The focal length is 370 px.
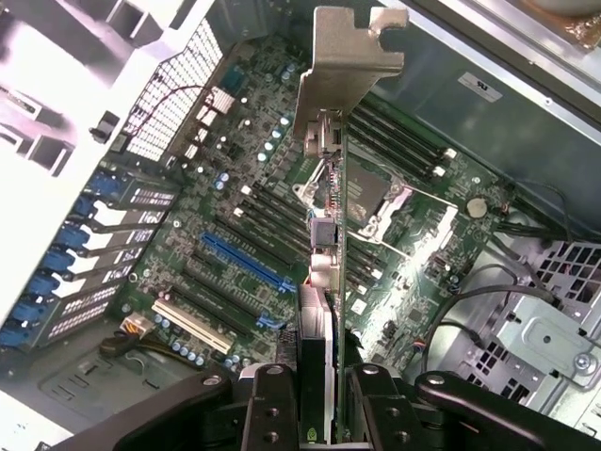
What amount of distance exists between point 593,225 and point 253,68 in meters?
0.361

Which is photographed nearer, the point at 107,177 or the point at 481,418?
the point at 481,418

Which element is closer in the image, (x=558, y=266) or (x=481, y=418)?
(x=481, y=418)

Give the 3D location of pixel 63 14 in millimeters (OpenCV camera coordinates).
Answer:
(-207, -184, 322)

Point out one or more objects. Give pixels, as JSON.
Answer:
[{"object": "gpu", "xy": [332, 160]}]

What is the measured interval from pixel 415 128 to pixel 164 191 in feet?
0.807

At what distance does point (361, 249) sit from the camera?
364 millimetres

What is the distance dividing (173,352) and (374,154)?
28.1cm

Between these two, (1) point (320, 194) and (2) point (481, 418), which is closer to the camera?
(2) point (481, 418)

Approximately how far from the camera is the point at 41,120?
1.198ft

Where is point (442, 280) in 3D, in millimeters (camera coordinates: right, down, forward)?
(142, 55, 369)

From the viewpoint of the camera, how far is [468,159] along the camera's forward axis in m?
0.367

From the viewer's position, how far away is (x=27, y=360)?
25.9 cm

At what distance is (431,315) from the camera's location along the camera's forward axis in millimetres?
370

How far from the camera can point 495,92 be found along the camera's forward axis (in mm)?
246

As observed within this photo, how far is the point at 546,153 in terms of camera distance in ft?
0.910

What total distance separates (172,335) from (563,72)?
1.606 ft

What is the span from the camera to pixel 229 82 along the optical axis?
35.6cm
